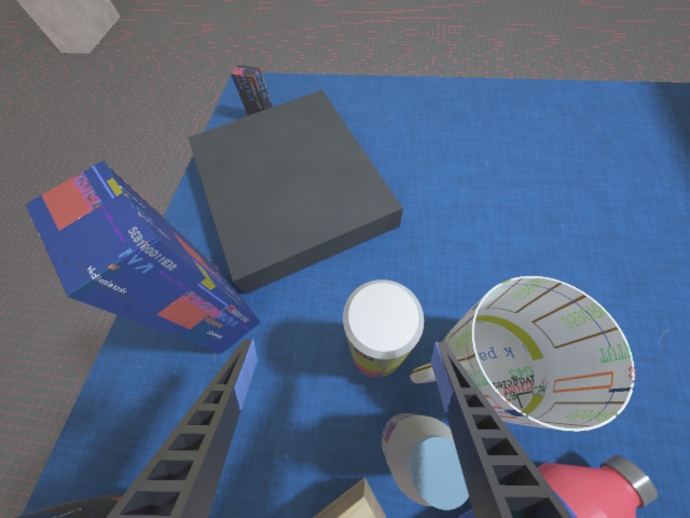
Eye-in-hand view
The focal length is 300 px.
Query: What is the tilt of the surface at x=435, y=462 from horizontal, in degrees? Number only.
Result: 0
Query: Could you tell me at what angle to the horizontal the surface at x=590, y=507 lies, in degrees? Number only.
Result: 22
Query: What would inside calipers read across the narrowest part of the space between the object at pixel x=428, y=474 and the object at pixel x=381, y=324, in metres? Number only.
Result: 0.04
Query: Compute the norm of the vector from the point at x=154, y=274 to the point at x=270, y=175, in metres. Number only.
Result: 0.22
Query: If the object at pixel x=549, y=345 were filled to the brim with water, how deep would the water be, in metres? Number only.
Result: 0.11
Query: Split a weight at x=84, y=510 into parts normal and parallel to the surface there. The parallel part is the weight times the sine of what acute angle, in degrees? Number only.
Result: 88
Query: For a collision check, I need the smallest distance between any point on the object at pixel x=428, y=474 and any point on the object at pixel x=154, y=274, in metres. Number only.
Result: 0.17
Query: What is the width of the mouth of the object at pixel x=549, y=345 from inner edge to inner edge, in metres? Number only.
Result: 0.09
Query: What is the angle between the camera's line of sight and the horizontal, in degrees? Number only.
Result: 64
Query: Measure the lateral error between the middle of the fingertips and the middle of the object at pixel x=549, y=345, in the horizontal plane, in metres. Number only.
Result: 0.13
